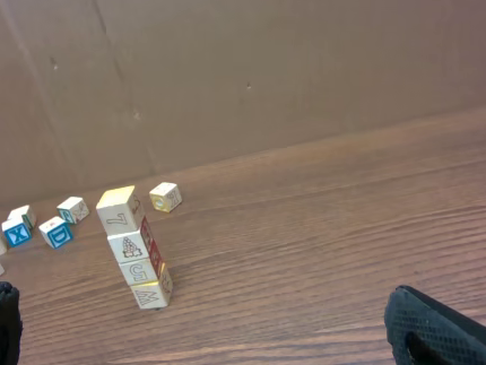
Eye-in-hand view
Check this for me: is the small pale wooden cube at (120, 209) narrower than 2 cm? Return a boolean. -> false
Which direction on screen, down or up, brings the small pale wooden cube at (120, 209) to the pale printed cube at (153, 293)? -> down
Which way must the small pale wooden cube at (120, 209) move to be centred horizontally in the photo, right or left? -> right
